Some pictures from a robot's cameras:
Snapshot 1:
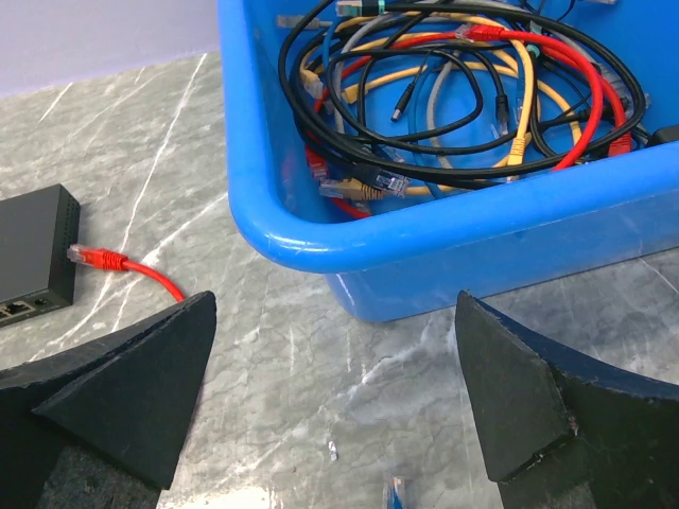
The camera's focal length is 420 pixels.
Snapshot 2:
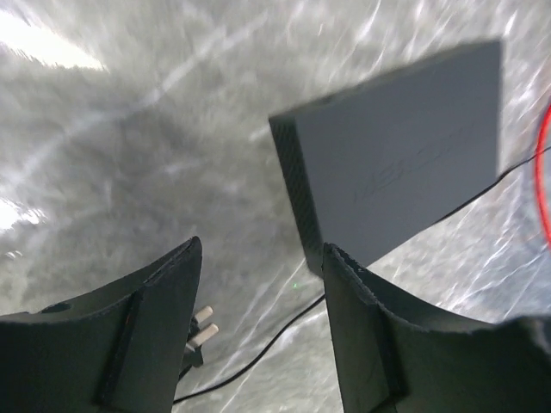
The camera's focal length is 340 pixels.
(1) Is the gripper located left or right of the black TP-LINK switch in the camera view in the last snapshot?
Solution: Left.
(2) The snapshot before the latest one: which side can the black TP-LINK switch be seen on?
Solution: Left.
